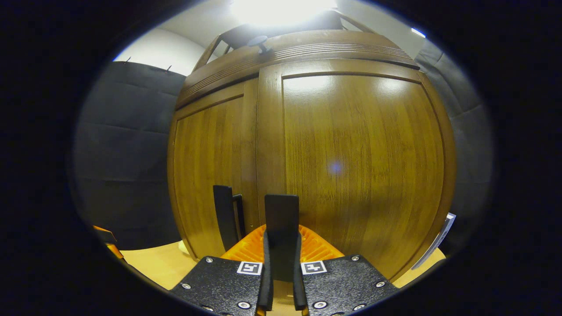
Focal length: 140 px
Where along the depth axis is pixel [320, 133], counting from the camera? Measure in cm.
14.0 cm.
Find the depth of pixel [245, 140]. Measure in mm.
178 mm.
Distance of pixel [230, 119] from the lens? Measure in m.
0.192 m.
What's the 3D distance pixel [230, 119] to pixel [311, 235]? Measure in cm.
19.8 cm.
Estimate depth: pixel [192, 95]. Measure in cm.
23.5 cm.
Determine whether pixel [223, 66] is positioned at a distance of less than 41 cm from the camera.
Yes.
